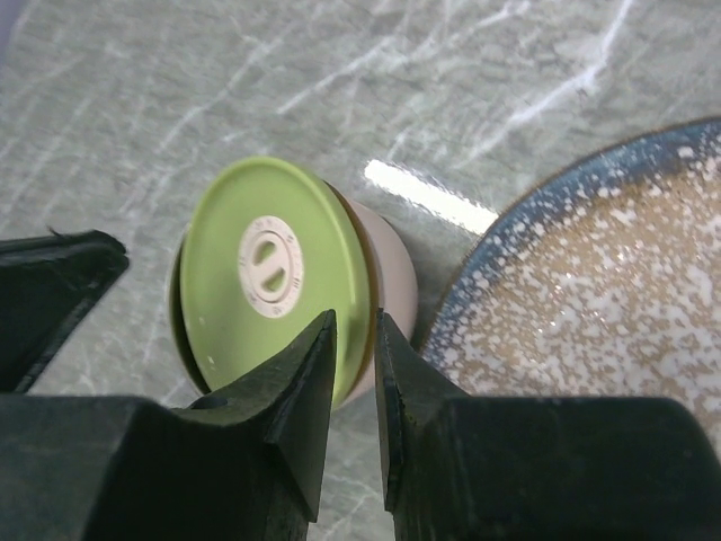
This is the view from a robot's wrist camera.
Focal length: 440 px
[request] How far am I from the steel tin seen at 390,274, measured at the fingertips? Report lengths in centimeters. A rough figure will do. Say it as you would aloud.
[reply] four centimetres
